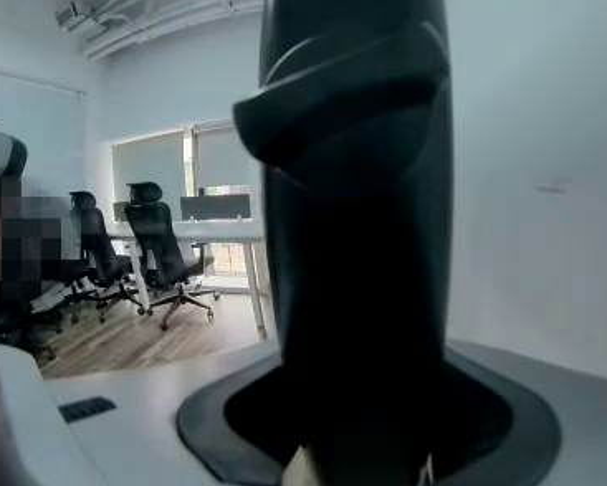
Input: Which would the camera see as farther away: the spot at (546, 278) or the spot at (346, 9)?
Output: spot at (546, 278)
Input: Which would the camera see as farther away: the spot at (144, 177) or the spot at (177, 47)?
Output: spot at (144, 177)
Input: Which would the camera see as farther away: the spot at (554, 70) or the spot at (224, 128)?
Output: spot at (224, 128)
Input: At what distance from the camera does the spot at (199, 86) appear, in feet? Number only.
Output: 7.5
Input: How much distance lies between the spot at (546, 278) and the spot at (224, 128), point to point, in feet? Number only.
Output: 9.1
